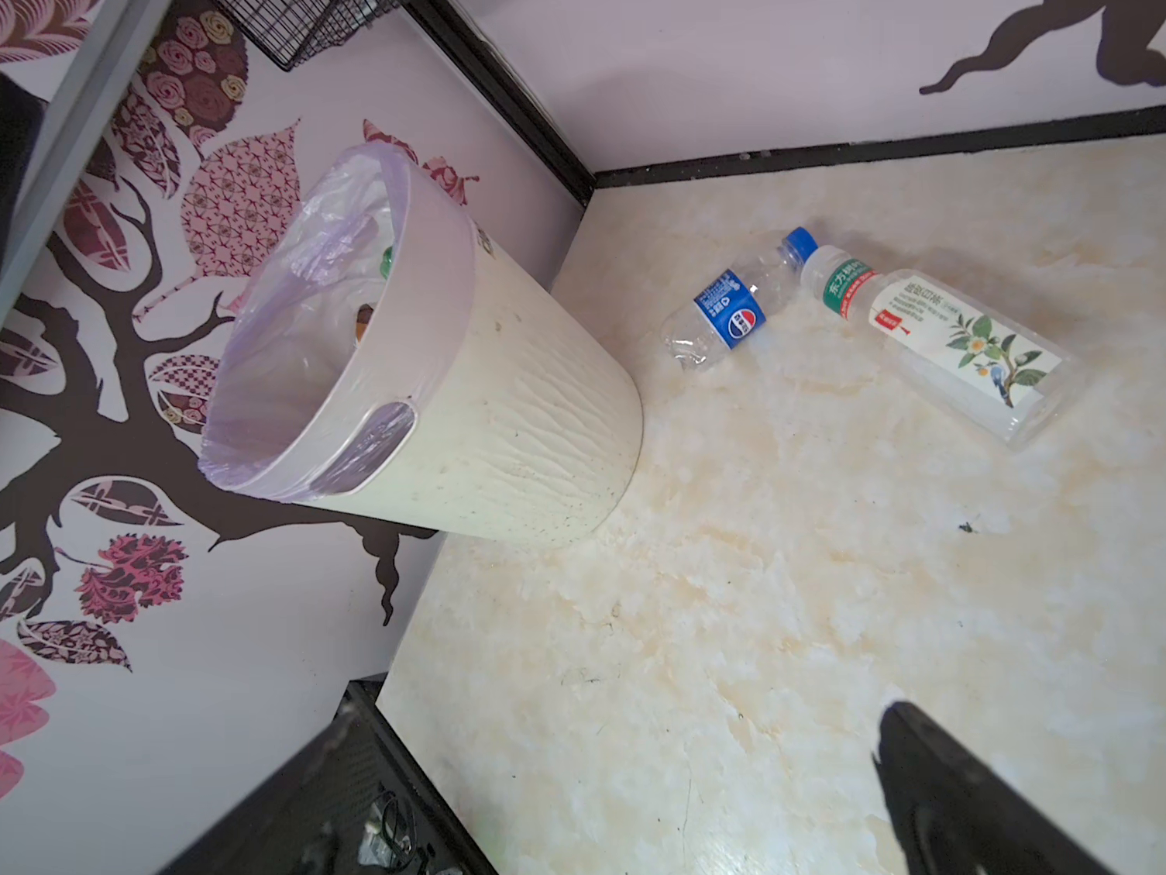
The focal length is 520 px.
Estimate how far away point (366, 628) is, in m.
0.698
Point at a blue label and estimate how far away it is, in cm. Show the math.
Pixel: (731, 310)
Edges: (712, 283), (748, 333)
Size in pixels = √((748 − 712)² + (333 − 283)²) = 62 px
Physical size ≈ 5.3 cm
Depth = focal length × physical size / size in pixels = 520 × 5.3 / 62 = 44.5 cm
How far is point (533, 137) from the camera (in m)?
0.704
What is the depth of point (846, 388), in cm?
43.5
